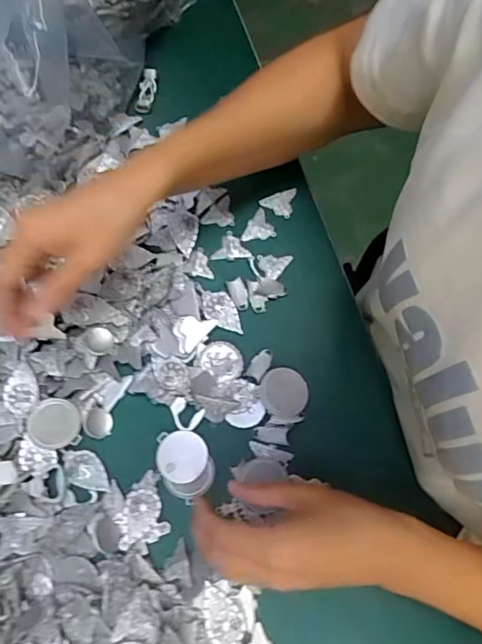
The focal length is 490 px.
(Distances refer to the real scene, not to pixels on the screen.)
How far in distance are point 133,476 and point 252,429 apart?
104 mm

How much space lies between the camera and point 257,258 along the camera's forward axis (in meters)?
0.446

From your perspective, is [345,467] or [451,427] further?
[345,467]

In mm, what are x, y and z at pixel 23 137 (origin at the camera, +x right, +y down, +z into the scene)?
(-193, -163, 438)

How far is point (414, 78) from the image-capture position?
11.06 inches

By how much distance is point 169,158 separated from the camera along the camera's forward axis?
319mm

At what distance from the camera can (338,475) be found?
397 mm

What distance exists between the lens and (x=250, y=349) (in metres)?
0.422

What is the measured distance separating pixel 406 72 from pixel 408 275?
12.1 cm

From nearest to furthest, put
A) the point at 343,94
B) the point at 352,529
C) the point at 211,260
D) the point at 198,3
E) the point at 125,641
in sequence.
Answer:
the point at 352,529 → the point at 125,641 → the point at 343,94 → the point at 211,260 → the point at 198,3

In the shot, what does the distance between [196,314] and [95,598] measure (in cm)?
22.9

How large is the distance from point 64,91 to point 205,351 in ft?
0.917

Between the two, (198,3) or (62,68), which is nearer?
(62,68)

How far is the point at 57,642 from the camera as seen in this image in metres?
0.349

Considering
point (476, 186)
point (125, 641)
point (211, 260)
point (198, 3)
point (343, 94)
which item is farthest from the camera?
point (198, 3)

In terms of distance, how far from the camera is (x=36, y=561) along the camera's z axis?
1.256 feet

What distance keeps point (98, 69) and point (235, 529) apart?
1.385ft

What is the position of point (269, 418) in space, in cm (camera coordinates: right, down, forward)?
(2.3, 7.9, 40.5)

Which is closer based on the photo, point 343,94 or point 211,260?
point 343,94

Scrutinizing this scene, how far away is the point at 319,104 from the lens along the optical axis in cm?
38.1

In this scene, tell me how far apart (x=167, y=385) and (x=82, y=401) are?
0.239 ft

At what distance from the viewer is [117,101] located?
1.587ft

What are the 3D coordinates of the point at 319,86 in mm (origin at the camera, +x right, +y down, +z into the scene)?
(60, -178, 375)
